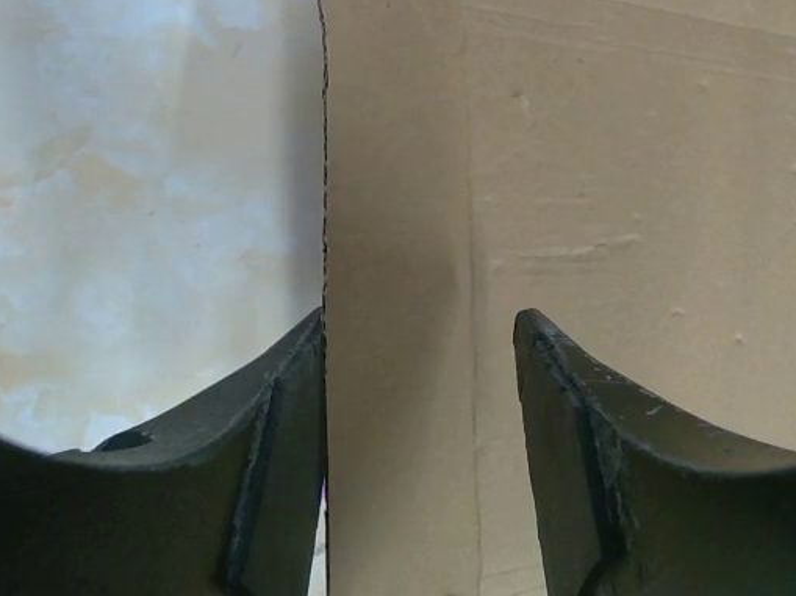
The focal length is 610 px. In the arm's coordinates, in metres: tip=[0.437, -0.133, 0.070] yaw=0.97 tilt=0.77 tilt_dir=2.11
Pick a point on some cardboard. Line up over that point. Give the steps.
Cardboard: at (635, 124)
Where the gripper would land: (412, 308)
Gap right in the image ≈ 0.087 m
Gap up in the image ≈ 0.049 m
Image right, in the arm's axes = (cos(yaw), sin(yaw)) = (cos(0.97), sin(0.97)) = (0.565, 0.825)
Image up, in the arm's axes = (-sin(yaw), cos(yaw)) = (-0.825, 0.565)
Move = gap right × image right + gap up × image up = 0.087 × (0.565, 0.825) + 0.049 × (-0.825, 0.565) = (0.009, 0.099) m
Target = tip + move = (0.437, -0.133) + (0.009, 0.099) = (0.446, -0.034) m
Distance to move = √(0.009² + 0.099²) = 0.099 m
Lined up before the move (within 0.02 m)? 0.099 ≥ 0.02, so no
